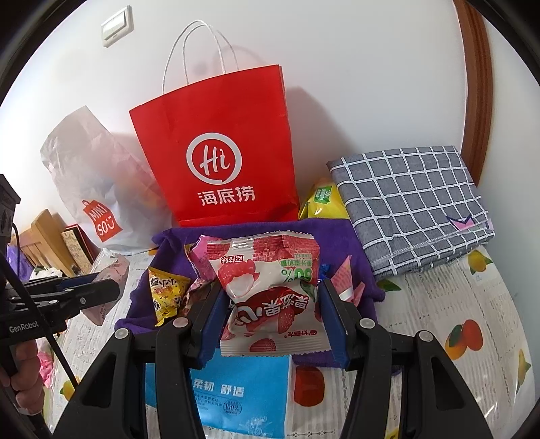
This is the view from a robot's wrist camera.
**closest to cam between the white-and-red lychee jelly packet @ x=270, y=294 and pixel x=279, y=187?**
the white-and-red lychee jelly packet @ x=270, y=294

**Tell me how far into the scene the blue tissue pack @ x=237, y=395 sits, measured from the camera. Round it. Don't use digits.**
thirteen centimetres

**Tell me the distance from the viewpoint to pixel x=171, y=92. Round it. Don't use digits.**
twenty-one centimetres

